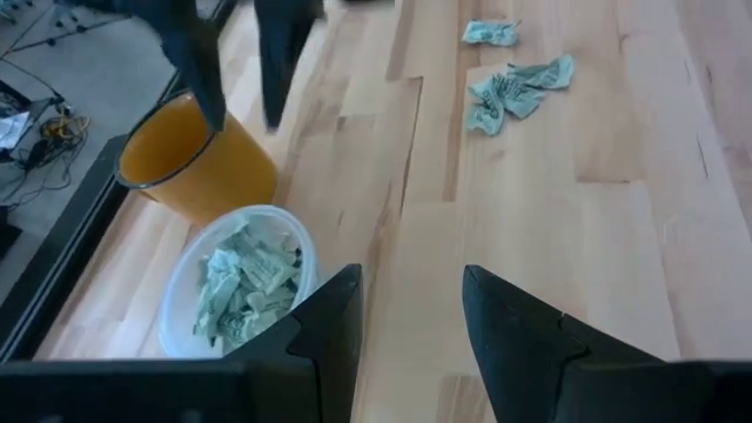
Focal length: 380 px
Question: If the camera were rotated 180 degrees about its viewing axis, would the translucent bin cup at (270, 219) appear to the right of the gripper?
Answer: yes

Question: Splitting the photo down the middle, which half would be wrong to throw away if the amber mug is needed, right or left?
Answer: left

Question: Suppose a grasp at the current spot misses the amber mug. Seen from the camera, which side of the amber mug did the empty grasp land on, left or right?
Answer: right

